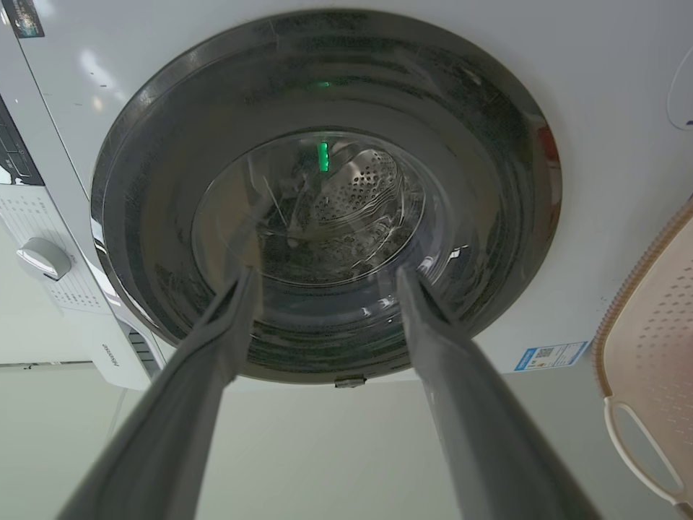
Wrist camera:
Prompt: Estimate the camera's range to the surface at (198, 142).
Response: ~29.7 centimeters.

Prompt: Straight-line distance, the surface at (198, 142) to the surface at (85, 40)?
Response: ~11.6 centimeters.

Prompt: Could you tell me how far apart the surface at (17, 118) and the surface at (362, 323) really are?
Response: ~45.6 centimeters.

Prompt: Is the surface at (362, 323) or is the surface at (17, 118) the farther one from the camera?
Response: The surface at (362, 323).

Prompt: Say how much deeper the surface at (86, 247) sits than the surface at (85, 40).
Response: ~13.1 centimeters.

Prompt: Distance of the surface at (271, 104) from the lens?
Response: ~28.5 centimeters.

